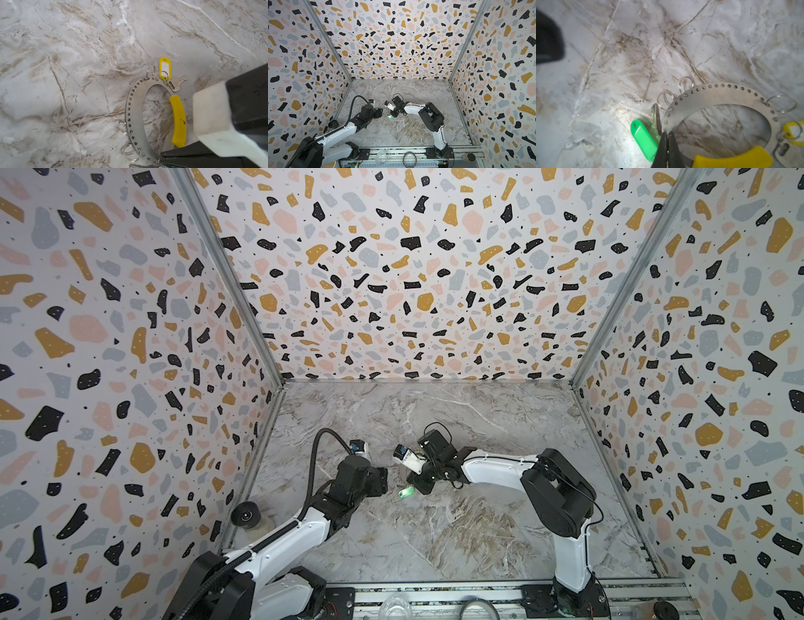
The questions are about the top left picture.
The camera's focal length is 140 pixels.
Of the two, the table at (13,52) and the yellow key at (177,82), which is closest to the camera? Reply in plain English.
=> Looking at the table at (13,52) and the yellow key at (177,82), what sits nearer the lens is the table.
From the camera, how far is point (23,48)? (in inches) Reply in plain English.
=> Point (23,48) lies at roughly 7.5 inches from the camera.
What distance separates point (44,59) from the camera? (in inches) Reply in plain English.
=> In camera coordinates, point (44,59) has a depth of 7.7 inches.
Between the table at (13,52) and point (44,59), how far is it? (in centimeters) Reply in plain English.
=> The straight-line distance between point (44,59) and the table at (13,52) is 4.3 centimeters.
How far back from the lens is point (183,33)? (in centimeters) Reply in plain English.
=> From the viewpoint of this photo, point (183,33) is 36.6 centimeters away.
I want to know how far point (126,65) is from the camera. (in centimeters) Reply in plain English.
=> The depth of point (126,65) is 25.7 centimeters.
